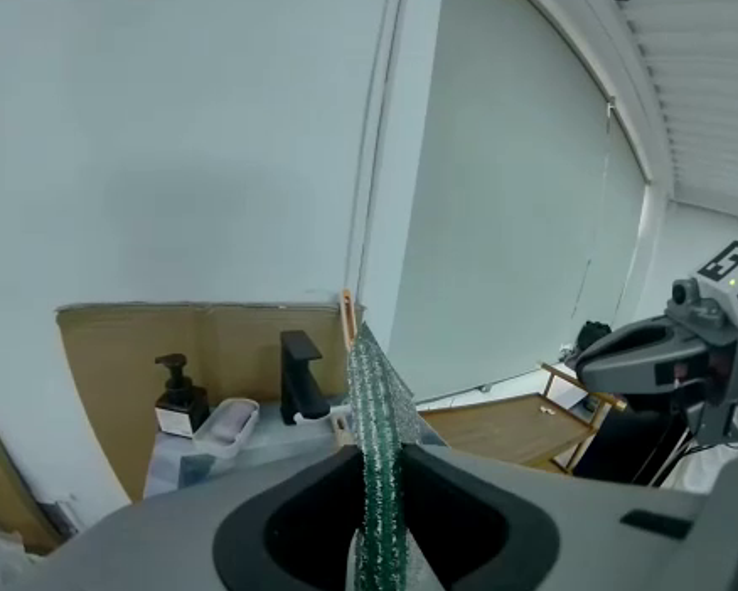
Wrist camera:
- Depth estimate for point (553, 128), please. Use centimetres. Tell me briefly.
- Close to 99.4 centimetres.
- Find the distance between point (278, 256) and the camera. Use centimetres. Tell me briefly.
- Around 47.0 centimetres.
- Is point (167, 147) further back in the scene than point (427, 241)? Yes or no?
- no
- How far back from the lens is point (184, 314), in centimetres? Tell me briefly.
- Estimated at 39.4 centimetres.
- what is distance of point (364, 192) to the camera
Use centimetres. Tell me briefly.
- It's about 50.9 centimetres away.
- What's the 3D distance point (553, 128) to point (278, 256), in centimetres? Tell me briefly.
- Straight line: 142.4 centimetres.
